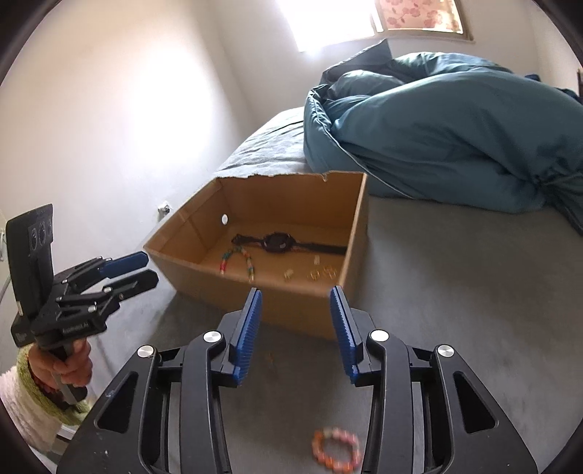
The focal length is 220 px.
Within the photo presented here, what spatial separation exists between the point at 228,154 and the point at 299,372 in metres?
1.823

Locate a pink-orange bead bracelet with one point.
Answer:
[335,450]

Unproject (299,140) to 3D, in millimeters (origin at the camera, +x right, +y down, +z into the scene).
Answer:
(8, -359, 761)

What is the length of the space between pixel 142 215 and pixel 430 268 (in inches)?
56.20

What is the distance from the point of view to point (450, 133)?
294mm

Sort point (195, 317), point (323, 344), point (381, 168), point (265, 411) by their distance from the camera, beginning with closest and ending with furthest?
point (265, 411), point (323, 344), point (195, 317), point (381, 168)

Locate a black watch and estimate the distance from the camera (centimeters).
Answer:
(276, 243), 38.3 centimeters

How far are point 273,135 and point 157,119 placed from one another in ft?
2.960

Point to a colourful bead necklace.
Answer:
(237, 261)

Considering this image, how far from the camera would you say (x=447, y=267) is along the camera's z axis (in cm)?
27.4

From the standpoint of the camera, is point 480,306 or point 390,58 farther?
point 390,58

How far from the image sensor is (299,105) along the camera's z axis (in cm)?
168.2

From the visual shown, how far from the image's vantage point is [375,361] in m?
0.068

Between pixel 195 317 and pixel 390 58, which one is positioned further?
pixel 390 58

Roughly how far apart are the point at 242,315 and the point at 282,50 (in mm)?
1994

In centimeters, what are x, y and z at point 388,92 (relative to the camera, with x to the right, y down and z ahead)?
(18.3, -29.2, 34.9)

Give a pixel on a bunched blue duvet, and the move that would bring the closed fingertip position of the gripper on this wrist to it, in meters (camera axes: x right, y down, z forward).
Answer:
(455, 127), offset (0.273, -0.230, 0.151)

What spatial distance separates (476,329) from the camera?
191mm

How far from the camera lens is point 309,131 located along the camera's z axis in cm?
52.1

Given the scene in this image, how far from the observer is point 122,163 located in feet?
3.105

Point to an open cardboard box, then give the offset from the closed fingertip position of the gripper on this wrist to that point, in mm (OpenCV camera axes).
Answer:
[291, 310], offset (-7, 36, 89)

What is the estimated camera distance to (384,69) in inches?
22.86
